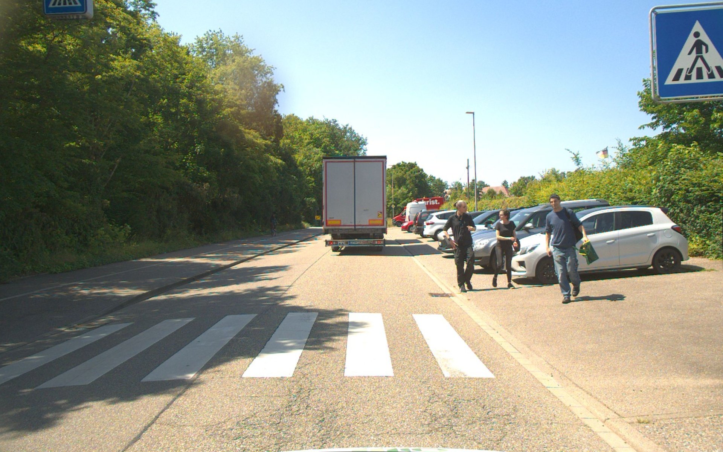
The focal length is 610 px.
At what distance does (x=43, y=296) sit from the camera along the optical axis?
12586 millimetres

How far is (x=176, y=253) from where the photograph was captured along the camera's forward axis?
27564 mm

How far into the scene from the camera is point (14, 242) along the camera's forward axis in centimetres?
1748

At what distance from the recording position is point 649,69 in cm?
548

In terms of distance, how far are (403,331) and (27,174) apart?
14.3 m

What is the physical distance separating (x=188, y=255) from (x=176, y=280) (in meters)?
10.8

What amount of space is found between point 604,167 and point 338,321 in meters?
18.1

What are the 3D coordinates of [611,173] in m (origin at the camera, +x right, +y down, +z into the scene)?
(9.05, -1.73, 22.56)

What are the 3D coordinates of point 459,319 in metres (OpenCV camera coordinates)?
(1.43, 1.43, 9.40)

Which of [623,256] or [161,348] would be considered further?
[623,256]

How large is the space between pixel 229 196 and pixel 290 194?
2610 cm

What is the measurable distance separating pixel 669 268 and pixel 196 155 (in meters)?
33.6

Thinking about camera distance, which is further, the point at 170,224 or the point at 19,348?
the point at 170,224

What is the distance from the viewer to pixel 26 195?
1762cm

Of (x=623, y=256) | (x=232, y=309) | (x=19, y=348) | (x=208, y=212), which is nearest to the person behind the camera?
(x=19, y=348)

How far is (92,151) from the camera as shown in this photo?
2596 cm

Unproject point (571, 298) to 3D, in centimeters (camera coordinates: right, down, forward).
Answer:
(349, 123, 1038)

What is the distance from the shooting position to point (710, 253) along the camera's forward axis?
1504cm

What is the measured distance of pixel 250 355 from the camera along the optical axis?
685 centimetres

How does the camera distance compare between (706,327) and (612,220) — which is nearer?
(706,327)

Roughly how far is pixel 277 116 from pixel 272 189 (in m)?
18.4

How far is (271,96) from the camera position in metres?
65.0

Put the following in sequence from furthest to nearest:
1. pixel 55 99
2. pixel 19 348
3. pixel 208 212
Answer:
1. pixel 208 212
2. pixel 55 99
3. pixel 19 348
